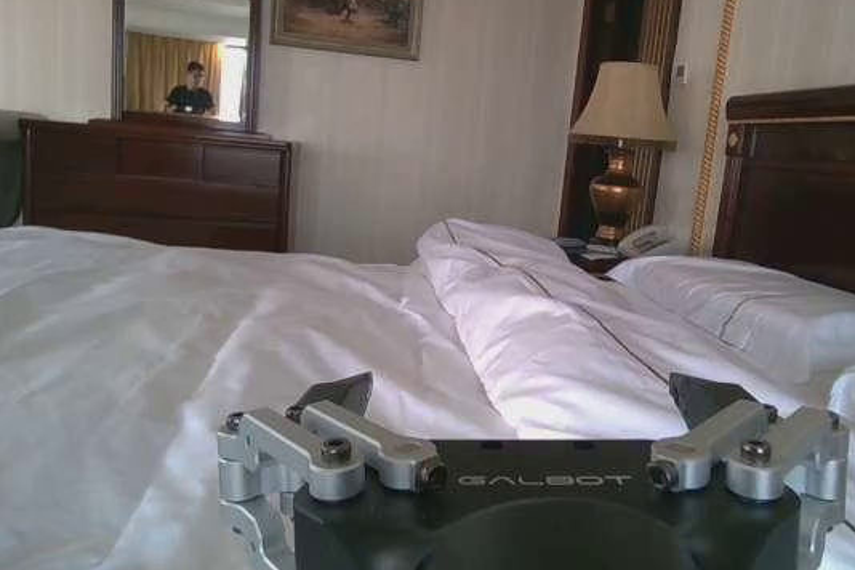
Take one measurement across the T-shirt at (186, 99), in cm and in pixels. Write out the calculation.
Real size ≈ 22.3 cm
Endpoints: (167, 99), (212, 99)
Size in pixels = 212 - 167 = 45 px
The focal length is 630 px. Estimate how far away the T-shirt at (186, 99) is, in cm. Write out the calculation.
Distance from the camera = focal length × real size / size in pixels = 630 × 22.3 / 45 = 312.2 cm
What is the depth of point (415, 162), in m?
3.616
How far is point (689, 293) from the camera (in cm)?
156.8
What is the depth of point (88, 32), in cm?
314.8
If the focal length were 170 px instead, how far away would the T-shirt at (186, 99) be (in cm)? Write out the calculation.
Distance from the camera = focal length × real size / size in pixels = 170 × 22.3 / 45 = 84.2 cm
